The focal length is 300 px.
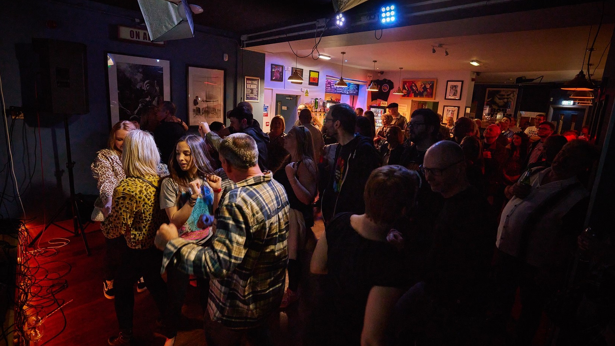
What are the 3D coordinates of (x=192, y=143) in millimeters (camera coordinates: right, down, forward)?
(-797, -208, 2059)

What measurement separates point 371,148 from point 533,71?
10.3 metres

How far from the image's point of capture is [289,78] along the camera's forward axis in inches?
268

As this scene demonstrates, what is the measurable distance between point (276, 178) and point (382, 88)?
33.5 feet

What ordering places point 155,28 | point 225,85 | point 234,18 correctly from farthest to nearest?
point 225,85
point 234,18
point 155,28

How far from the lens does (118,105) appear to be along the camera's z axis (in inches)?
176

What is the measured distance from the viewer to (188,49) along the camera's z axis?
518 cm

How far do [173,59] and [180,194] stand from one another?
13.1 ft

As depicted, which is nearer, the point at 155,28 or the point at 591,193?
the point at 591,193

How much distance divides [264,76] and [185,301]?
507cm

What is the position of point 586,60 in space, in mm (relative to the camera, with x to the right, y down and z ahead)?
(6491, -2608, 6954)

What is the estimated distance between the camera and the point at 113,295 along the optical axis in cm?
271

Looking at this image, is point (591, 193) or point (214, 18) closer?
point (591, 193)

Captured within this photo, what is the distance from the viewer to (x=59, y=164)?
412 cm

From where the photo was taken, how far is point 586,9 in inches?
108

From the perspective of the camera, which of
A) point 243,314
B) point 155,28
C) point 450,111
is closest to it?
point 243,314

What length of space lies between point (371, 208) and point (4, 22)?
483cm

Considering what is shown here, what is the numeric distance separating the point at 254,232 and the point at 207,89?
486 centimetres

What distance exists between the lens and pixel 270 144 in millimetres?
3213

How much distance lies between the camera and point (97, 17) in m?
4.11

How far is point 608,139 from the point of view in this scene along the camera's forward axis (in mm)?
1607

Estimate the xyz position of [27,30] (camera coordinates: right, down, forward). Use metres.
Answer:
(-3.44, -1.75, 3.64)

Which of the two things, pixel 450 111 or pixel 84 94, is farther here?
pixel 450 111
